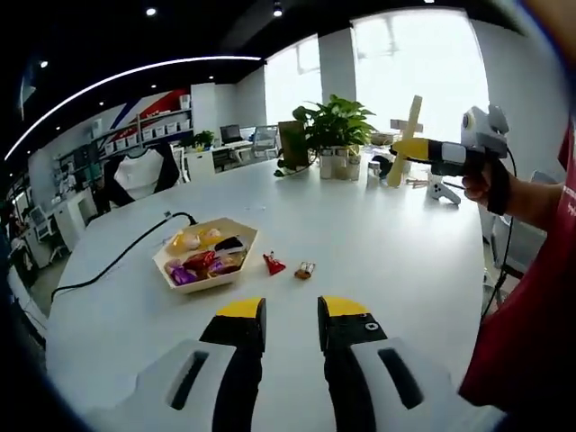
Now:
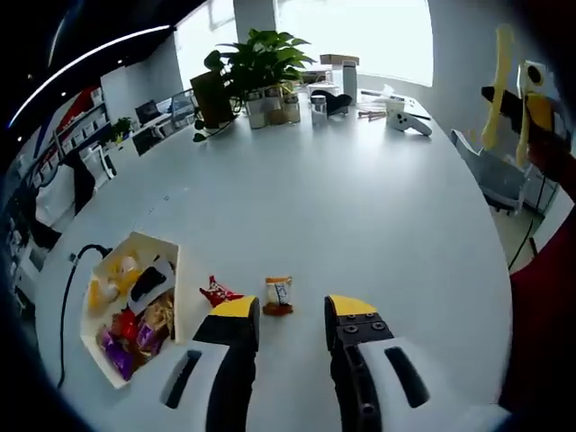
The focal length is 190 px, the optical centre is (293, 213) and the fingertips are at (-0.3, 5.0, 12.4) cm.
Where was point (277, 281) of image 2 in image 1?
[308, 263]
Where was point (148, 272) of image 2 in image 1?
[230, 239]
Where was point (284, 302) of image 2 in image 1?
[308, 271]
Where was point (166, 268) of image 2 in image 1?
[244, 241]
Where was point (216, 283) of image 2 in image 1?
[274, 254]
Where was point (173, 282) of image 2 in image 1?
[248, 248]
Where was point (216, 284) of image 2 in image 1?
[273, 256]
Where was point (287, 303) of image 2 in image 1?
[309, 272]
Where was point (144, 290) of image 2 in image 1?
[224, 247]
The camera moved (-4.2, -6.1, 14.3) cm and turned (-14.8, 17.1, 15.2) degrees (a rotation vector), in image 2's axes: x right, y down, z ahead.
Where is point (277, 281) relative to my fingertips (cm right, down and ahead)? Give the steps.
Match in image 1: (308, 263)
Lens distortion: small
Corrected for the turn = (308, 263) rotated by (14.8, -17.1, -15.2) degrees = (257, 215)
Disparity in y = 215 - 281 = -66 px
Pixels from centre = 215 - 213 = 2 px
Depth = (focal length * move down - pixels from centre * move ahead) / disparity = (190 * (-6.1) - 2 * 14.3) / (-66) = (-1159 - 28.6) / (-66) = -1187.6 / (-66) = 18.0 cm
Right of the camera: about -1.6 cm
Down from the camera: about 6.8 cm
From the fingertips = (right, down, depth) - fingertips = (-1.6, 6.8, 18.0) - (-0.3, 5.0, 12.4) = (-1.3, 1.8, 5.6) cm
If I closed now, would that point be between the fingertips? no
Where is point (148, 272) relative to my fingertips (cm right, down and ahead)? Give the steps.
Match in image 1: (230, 239)
Lens distortion: too large to triangulate
Depth by eye: about 16.2 cm
Right of the camera: about -16.7 cm
Down from the camera: about 6.7 cm
From the fingertips = (right, down, depth) - fingertips = (-16.7, 6.7, 16.2) - (-0.3, 5.0, 12.4) = (-16.4, 1.7, 3.8) cm
If I closed now, would that point be between the fingertips? no
